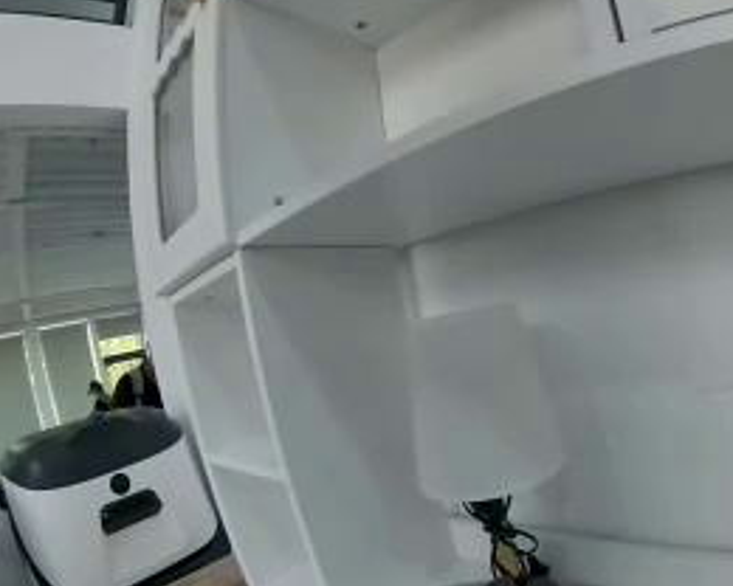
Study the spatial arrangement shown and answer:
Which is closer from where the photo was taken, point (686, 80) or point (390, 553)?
point (686, 80)

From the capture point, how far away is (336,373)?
52.1cm

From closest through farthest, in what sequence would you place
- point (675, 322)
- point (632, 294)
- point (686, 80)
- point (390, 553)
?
point (686, 80) → point (675, 322) → point (632, 294) → point (390, 553)

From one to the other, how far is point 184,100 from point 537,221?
474 mm

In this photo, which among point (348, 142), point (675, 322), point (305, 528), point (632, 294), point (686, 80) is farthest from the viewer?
point (348, 142)

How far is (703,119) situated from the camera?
8.65 inches

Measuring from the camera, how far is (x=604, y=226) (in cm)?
40.9

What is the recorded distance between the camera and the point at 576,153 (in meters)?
0.29

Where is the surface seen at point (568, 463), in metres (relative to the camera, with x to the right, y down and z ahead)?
(0.235, 0.206, 0.448)

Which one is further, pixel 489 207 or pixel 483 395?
pixel 489 207

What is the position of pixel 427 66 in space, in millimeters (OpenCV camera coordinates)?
(65, -311, 576)

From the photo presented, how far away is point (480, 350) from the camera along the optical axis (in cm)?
36.1

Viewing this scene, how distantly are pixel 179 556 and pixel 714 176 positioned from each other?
1.43 m

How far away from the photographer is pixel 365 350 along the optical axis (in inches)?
21.77

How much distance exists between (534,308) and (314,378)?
268mm

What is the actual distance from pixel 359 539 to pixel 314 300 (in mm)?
293

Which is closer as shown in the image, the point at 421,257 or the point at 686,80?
the point at 686,80

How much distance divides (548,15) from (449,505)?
66.7 centimetres

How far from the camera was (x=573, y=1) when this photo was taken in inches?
16.28

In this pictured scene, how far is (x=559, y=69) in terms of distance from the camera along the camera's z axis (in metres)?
0.20

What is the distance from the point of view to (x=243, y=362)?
72.3cm

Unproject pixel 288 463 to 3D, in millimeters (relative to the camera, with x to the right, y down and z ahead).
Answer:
(-91, 179, 460)

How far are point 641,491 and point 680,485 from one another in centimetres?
4.9
